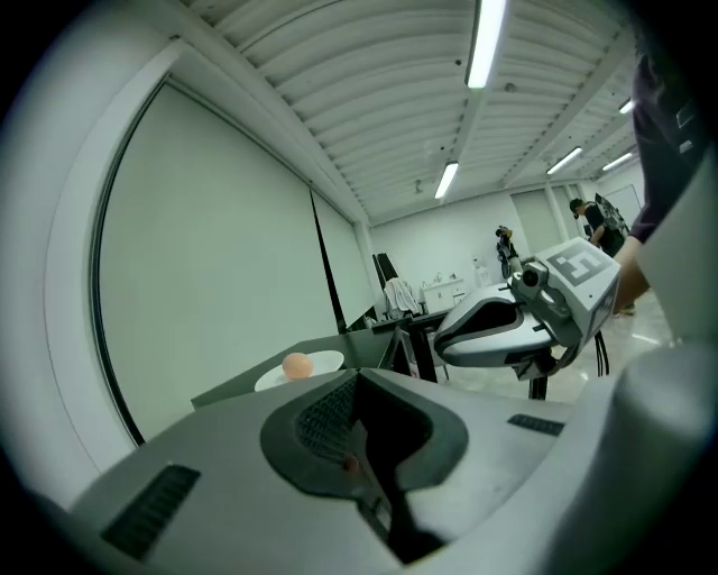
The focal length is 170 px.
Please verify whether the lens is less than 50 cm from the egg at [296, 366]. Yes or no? yes
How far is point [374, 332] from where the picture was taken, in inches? 16.4
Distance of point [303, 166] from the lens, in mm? 1655
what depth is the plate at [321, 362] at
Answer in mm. 292
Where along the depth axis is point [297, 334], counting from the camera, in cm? 122.0
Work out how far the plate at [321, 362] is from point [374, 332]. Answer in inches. 6.5
